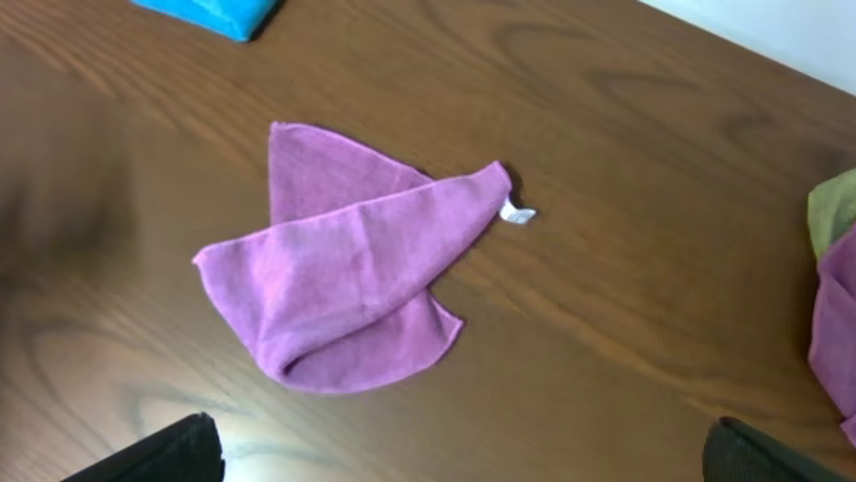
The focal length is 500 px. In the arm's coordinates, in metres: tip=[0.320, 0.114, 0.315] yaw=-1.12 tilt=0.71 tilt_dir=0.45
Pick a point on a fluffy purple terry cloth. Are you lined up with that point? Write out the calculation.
Fluffy purple terry cloth: at (315, 284)
Where the gripper would land if lowered straight down: (455, 428)
Error right in the picture ≈ -0.121 m
Error up in the picture ≈ 0.117 m
Picture right, in the arm's axes = (cos(yaw), sin(yaw)) = (cos(-1.12), sin(-1.12)) = (0.436, -0.900)
Picture up, in the arm's axes = (-sin(yaw), cos(yaw)) = (0.900, 0.436)
Move = error right × picture right + error up × picture up = -0.121 × (0.436, -0.900) + 0.117 × (0.900, 0.436) = (0.053, 0.160) m
New position = tip + move = (0.320, 0.114) + (0.053, 0.160) = (0.373, 0.274) m
Length of the move = √(0.053² + 0.160²) = 0.169 m
Lined up (within 0.02 m)? 0.169 ≥ 0.02, so no
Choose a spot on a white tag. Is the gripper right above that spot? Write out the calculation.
White tag: at (516, 215)
Where the gripper would land if lowered straight down: (455, 428)
Error right in the picture ≈ 0.052 m
Error up in the picture ≈ 0.183 m
Picture right, in the arm's axes = (cos(yaw), sin(yaw)) = (cos(-1.12), sin(-1.12)) = (0.436, -0.900)
Picture up, in the arm's axes = (-sin(yaw), cos(yaw)) = (0.900, 0.436)
Move = error right × picture right + error up × picture up = 0.052 × (0.436, -0.900) + 0.183 × (0.900, 0.436) = (0.187, 0.033) m
New position = tip + move = (0.320, 0.114) + (0.187, 0.033) = (0.507, 0.147) m
Length of the move = √(0.187² + 0.033²) = 0.190 m
Lined up (within 0.02 m)? 0.190 ≥ 0.02, so no
